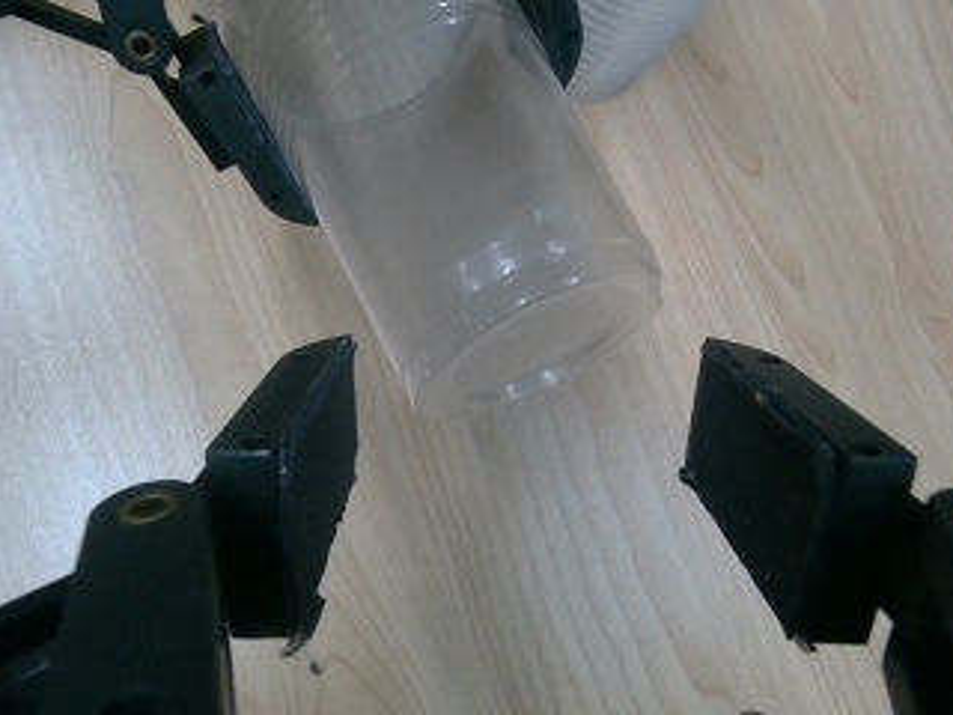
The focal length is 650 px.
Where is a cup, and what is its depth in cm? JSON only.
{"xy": [495, 251], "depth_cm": 10.2}
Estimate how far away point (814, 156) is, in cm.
27.6
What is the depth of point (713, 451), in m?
0.094
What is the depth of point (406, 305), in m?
0.109
